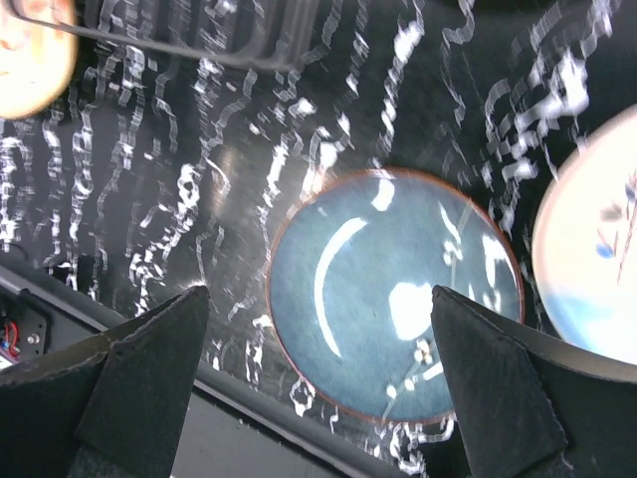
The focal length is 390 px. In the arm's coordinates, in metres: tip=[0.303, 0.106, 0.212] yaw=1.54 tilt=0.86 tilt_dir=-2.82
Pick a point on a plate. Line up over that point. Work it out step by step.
Plate: pixel (361, 258)
Where the gripper would land: (405, 249)
Offset right in the picture ≈ -0.038 m
Offset up in the picture ≈ -0.008 m
Picture right, in the arm's axes = (cos(yaw), sin(yaw)) = (cos(1.54), sin(1.54)) = (0.031, 1.000)
Picture up, in the arm's axes = (-sin(yaw), cos(yaw)) = (-1.000, 0.031)
Move = offset right × picture right + offset up × picture up = -0.038 × (0.031, 1.000) + (-0.008) × (-1.000, 0.031) = (0.007, -0.038) m
Target = tip + move = (0.303, 0.106) + (0.007, -0.038) = (0.310, 0.068) m
Distance to move = √(0.007² + (-0.038)²) = 0.039 m
Lined up before the move (within 0.02 m)? 0.039 ≥ 0.02, so no
